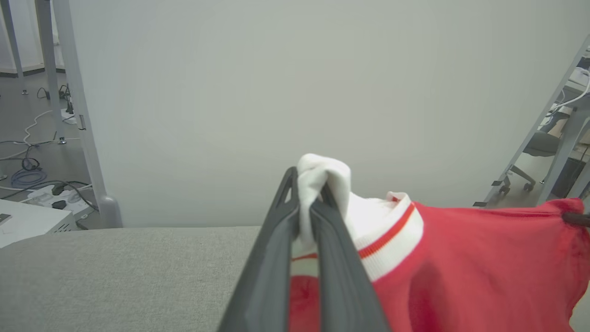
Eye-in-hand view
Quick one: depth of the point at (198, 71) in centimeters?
44.5

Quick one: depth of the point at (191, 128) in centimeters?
49.9

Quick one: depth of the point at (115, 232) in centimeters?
34.8

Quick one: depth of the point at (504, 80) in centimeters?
55.4

